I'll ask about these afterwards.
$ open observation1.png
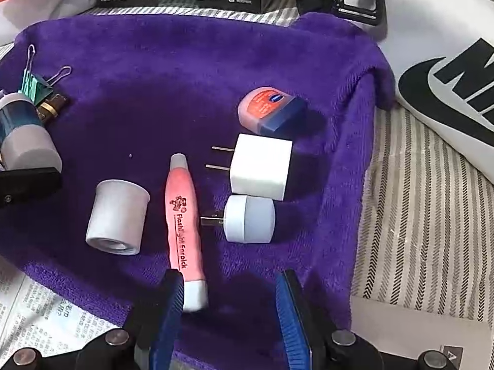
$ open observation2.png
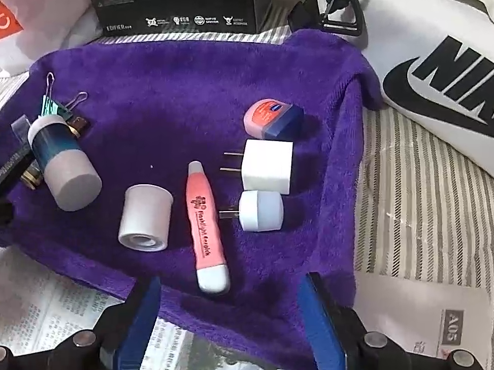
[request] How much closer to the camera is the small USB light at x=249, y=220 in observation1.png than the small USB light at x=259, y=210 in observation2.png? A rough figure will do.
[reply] 1 in
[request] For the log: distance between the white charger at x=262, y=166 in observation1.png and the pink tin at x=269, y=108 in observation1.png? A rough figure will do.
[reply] approximately 2 in
